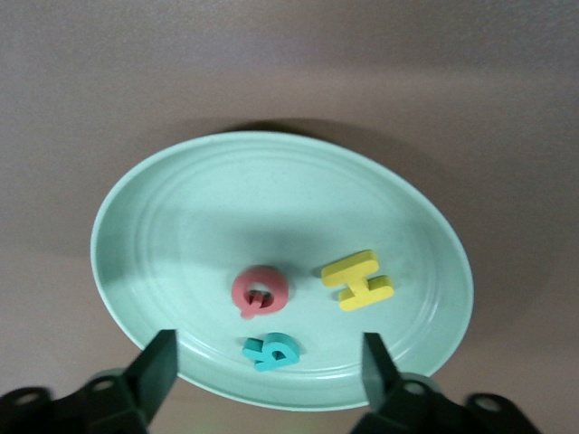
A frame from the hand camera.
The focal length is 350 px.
Prompt: What's the left-right, up-down, front-back correction to get the jaws on the mint green plate at pixel (163, 226)?
Response: left: 61 millimetres, then up: 56 millimetres, then forward: 34 millimetres

